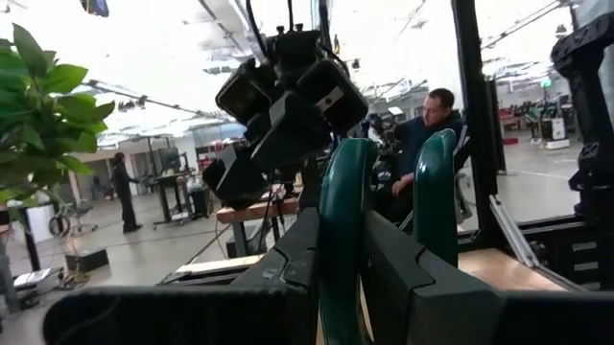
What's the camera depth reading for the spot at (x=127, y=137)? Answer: 525 centimetres
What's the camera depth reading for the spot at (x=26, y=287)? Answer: 331 centimetres
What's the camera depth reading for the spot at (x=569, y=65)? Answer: 66 centimetres
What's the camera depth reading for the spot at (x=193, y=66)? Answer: 507 centimetres
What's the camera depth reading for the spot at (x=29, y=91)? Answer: 25 centimetres
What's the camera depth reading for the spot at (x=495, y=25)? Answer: 460 centimetres
